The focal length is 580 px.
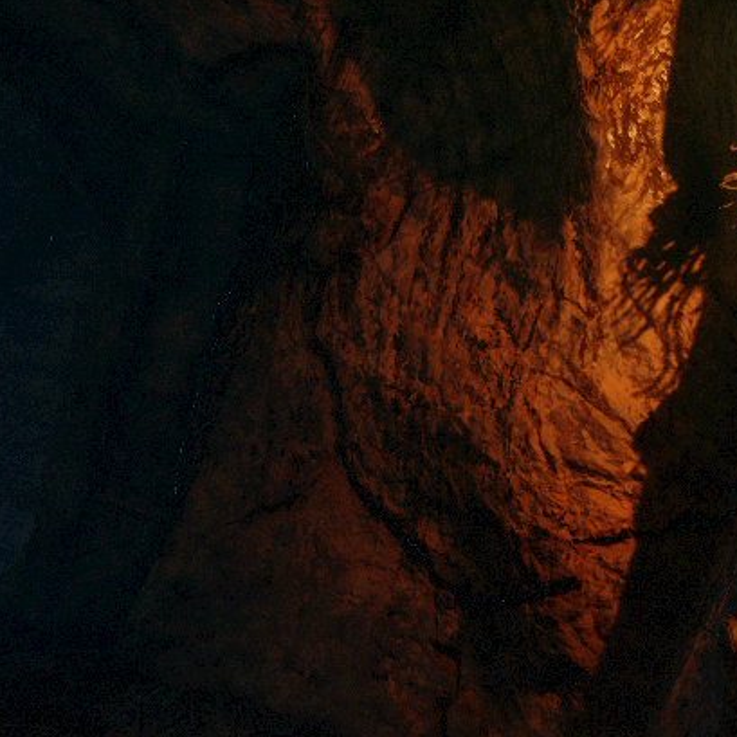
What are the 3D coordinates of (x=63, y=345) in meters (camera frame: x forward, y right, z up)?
(6.85, -3.23, 0.18)

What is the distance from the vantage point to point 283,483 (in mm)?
4255

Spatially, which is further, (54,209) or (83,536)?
(54,209)

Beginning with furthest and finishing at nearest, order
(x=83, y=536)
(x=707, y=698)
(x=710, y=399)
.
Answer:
(x=83, y=536) → (x=707, y=698) → (x=710, y=399)

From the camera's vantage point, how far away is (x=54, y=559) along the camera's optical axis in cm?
489

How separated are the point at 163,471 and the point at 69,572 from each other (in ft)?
3.58

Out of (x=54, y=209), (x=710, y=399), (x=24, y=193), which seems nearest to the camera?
(x=710, y=399)

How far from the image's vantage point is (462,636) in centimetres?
335

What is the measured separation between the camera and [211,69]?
16.0ft

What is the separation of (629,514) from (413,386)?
1.58 meters

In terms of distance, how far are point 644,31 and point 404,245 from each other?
1.80m

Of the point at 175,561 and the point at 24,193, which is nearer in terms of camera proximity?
the point at 175,561

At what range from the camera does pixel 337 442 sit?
4.14m

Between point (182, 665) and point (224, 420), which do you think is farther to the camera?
point (224, 420)

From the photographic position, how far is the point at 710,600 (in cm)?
273

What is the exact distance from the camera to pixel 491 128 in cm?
381

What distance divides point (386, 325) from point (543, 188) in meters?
1.29

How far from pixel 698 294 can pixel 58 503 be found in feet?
16.0

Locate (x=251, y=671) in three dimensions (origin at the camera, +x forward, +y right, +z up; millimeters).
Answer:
(3752, -778, -2037)

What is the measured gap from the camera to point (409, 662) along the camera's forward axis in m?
3.45

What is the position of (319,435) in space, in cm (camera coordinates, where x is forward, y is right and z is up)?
(422, -33, -50)

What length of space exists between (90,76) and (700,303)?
5.09 metres

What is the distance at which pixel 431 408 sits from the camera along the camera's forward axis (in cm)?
362
